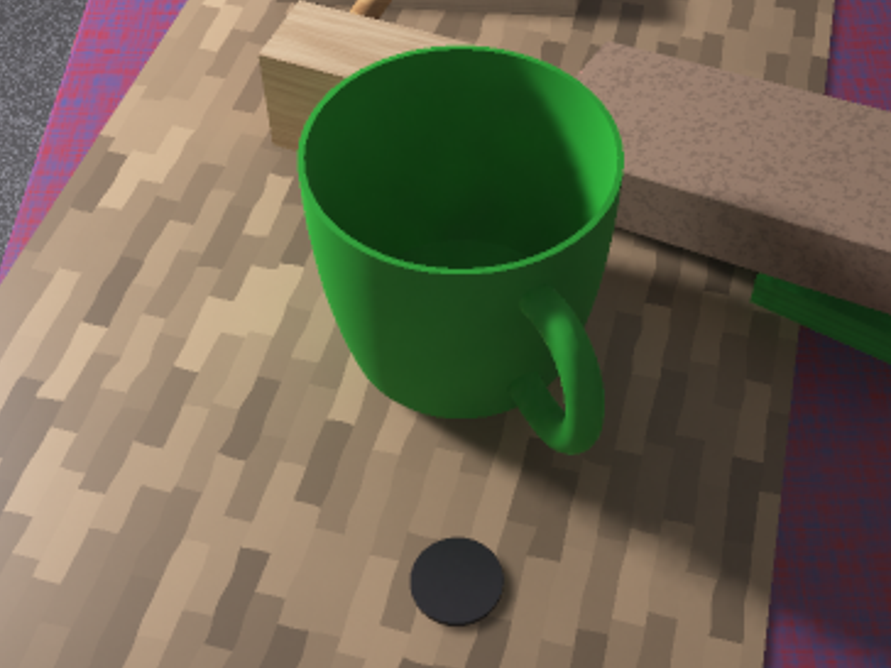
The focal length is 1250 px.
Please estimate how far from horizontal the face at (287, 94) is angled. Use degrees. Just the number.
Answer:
90
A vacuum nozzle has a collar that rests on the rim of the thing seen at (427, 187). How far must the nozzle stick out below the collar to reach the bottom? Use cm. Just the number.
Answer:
7.3
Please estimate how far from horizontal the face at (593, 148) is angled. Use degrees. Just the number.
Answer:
88
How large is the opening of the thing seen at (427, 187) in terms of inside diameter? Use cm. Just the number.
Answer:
8.2
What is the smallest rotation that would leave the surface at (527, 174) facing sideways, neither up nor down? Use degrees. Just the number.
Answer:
7
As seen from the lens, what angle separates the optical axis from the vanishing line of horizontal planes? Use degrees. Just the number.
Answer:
53
